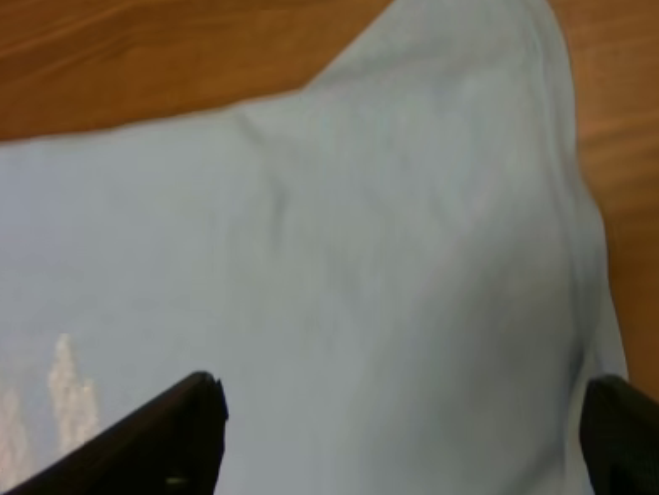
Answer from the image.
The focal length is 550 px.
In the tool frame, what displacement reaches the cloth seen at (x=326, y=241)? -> 35 mm left / 47 mm down / 145 mm forward
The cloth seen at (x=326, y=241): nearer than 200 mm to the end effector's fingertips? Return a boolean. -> true
